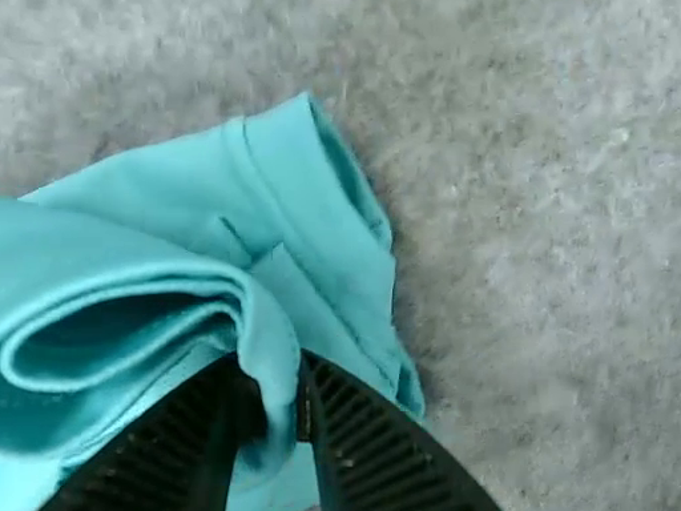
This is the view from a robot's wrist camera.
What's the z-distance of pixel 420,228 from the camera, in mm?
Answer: Maybe 197 mm.
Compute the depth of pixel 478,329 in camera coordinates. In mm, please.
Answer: That's 202 mm.
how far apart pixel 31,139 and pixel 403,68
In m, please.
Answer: 0.117 m or so.
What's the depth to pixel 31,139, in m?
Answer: 0.180 m.
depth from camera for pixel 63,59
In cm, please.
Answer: Around 17.9 cm.
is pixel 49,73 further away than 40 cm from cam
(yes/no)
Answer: No
